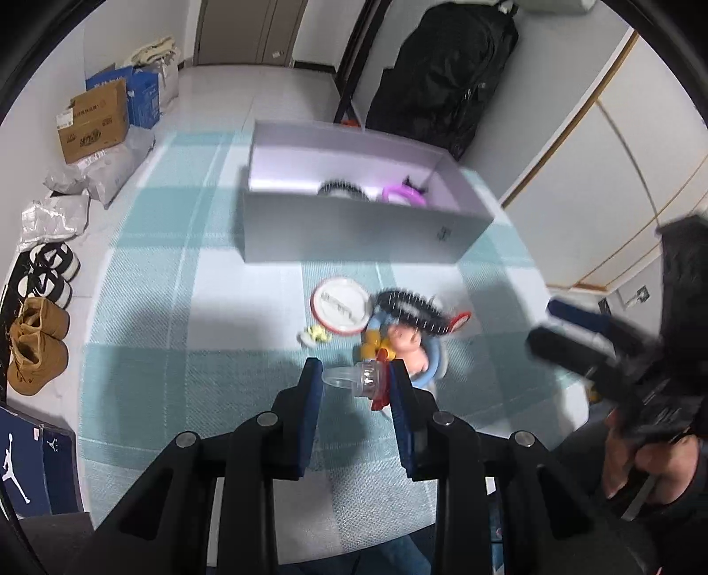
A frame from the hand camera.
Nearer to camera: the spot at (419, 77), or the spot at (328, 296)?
the spot at (328, 296)
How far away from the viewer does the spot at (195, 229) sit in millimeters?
~175 millimetres
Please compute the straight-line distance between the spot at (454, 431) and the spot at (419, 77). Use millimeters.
~538 millimetres
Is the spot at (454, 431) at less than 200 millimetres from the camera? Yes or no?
yes
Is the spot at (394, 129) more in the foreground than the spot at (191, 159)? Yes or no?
no
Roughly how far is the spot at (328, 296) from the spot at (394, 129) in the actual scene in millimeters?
~460 millimetres
